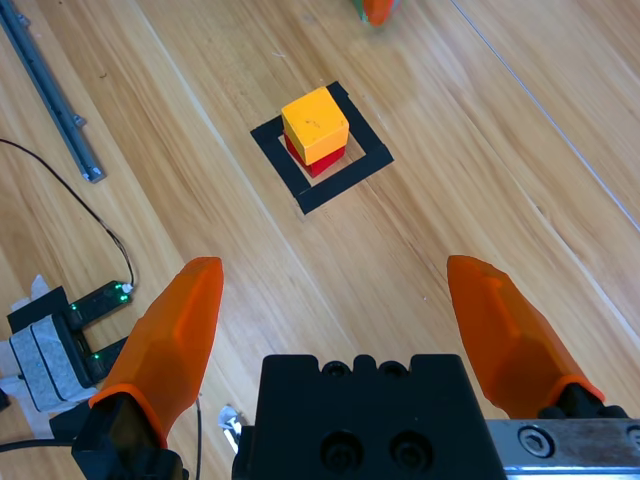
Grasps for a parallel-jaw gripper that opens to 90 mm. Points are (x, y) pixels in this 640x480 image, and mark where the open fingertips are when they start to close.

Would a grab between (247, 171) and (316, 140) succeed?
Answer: No

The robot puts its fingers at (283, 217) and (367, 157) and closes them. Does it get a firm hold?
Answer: No

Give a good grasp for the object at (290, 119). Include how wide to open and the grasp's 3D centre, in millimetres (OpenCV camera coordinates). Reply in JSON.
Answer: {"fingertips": [[276, 109], [354, 163]], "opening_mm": 83, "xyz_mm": [-4, -96, 334]}

